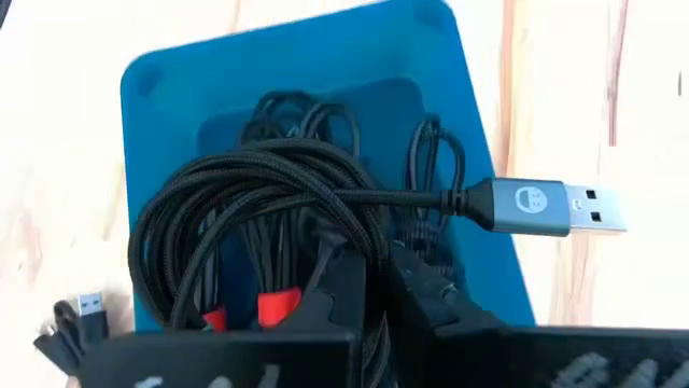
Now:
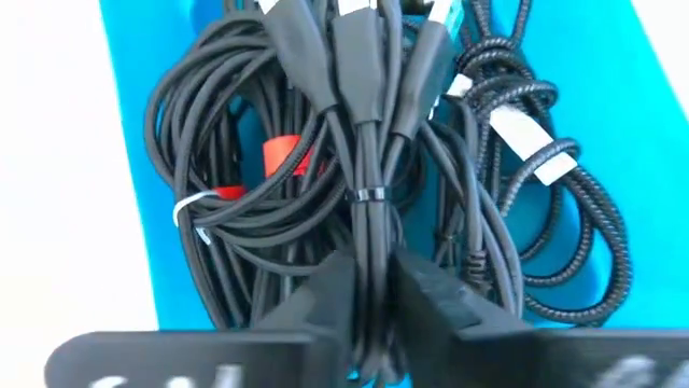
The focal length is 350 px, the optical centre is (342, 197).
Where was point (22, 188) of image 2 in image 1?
[21, 294]
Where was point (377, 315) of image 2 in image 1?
moved
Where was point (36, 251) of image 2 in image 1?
[26, 355]
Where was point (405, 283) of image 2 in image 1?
on the gripper
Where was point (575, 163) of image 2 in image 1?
hidden
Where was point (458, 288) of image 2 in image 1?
on the gripper
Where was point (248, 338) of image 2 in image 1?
on the gripper
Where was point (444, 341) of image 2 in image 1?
on the gripper
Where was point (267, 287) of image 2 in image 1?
out of view
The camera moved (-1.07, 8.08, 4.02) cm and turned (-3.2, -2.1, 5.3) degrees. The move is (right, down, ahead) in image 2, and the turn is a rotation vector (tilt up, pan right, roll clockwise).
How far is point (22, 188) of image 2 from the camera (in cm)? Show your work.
Same point in image 1: (21, 294)
Lens distortion: small
Corrected for the turn = (21, 294) rotated by (3.2, 2.1, -5.3) degrees = (57, 298)
Parallax in y = 298 - 188 = 110 px
Pixels from centre = 298 - 197 = 101 px
Depth = (focal length * move down - pixels from centre * move ahead) / parallax = (350 * 8.08 - 101 * 4.02) / 110 = (2828 - 406.02) / 110 = 2421.98 / 110 = 22.0 cm
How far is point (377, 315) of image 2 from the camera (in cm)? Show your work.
Same point in image 1: it moved, so can't triangulate
Depth by eye ~ 9.3 cm
